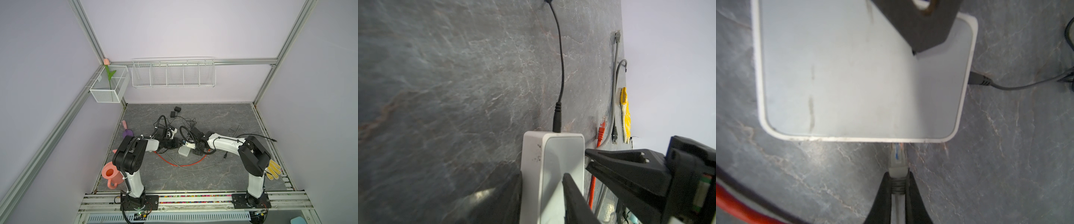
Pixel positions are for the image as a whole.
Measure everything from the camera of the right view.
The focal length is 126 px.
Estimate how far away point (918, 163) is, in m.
0.11
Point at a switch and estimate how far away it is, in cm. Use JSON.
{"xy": [861, 77], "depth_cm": 6.4}
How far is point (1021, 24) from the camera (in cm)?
10.2
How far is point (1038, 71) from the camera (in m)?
0.12
